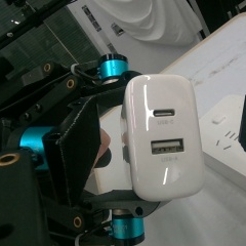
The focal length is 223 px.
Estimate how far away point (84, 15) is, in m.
1.433
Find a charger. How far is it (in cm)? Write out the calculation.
Location: (163, 138)
Opposite edges: (153, 74), (170, 199)
Size in pixels = √((170 - 153)² + (199 - 74)²) = 126 px
Physical size ≈ 4.8 cm
Depth = focal length · physical size / size in pixels = 223 · 4.8 / 126 = 8.5 cm
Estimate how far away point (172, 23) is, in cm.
161.7
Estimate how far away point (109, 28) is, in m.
1.509
